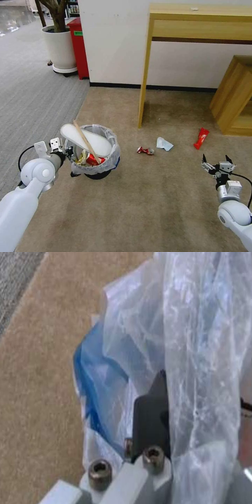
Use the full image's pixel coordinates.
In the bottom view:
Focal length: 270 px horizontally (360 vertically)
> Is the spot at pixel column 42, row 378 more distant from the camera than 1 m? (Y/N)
N.
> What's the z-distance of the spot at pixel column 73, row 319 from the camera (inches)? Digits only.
18.9
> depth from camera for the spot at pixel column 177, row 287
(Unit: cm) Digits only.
11.3
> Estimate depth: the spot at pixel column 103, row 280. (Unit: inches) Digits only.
20.7
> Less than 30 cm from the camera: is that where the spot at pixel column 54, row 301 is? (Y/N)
N.
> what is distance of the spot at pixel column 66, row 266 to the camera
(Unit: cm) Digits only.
52.2
